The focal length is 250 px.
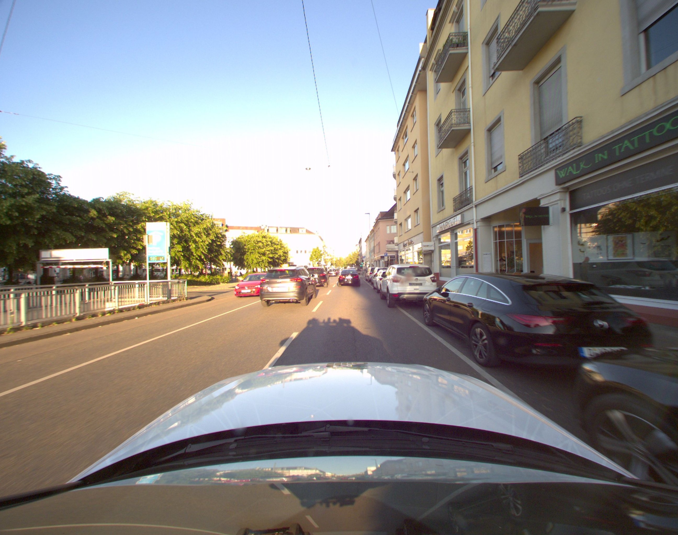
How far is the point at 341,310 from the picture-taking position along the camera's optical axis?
9223mm

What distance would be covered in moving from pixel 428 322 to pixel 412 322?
491 mm

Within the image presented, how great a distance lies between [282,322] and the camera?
7209mm

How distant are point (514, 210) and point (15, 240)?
25110 millimetres

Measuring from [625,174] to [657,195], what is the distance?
0.89 metres

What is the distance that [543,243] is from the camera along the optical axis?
8.43 m

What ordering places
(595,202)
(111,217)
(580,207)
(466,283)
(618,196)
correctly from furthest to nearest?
1. (111,217)
2. (580,207)
3. (595,202)
4. (618,196)
5. (466,283)

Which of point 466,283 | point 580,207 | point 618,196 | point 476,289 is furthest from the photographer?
point 580,207

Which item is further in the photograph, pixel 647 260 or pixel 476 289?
pixel 647 260

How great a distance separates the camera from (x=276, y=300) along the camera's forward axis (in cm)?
1011

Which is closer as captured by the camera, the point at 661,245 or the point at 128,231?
the point at 661,245

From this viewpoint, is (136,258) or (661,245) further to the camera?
(136,258)

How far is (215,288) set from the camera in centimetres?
2229

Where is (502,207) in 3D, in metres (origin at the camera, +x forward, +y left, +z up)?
(10.58, -6.64, 2.39)

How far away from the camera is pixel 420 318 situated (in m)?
7.60

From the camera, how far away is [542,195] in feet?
27.3

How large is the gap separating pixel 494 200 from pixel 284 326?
10288mm

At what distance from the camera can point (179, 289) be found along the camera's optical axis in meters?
13.4

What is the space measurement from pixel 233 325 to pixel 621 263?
1121 cm

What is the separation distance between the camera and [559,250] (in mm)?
7833

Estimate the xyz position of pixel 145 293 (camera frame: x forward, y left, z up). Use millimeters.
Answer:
(10997, 8578, -1164)

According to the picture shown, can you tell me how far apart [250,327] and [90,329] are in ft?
17.2

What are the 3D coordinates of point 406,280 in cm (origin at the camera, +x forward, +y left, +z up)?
(917, -226, -52)
